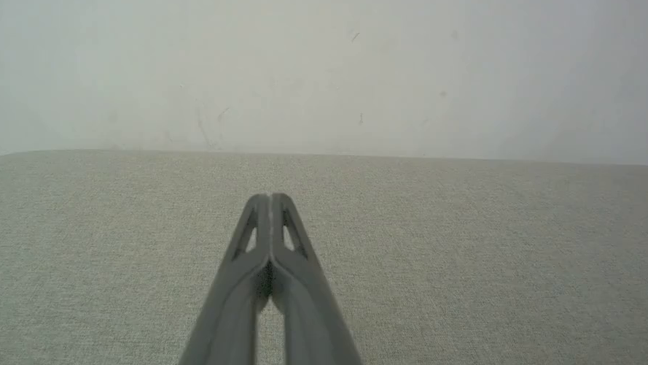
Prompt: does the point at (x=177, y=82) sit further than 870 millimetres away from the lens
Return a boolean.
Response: False

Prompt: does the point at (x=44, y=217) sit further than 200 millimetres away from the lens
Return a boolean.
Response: True

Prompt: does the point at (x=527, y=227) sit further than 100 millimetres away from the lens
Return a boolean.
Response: True

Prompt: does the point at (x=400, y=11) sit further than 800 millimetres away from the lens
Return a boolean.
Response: False

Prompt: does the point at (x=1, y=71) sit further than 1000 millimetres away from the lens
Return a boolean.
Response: False

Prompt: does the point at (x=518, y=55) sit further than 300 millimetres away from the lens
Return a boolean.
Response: True

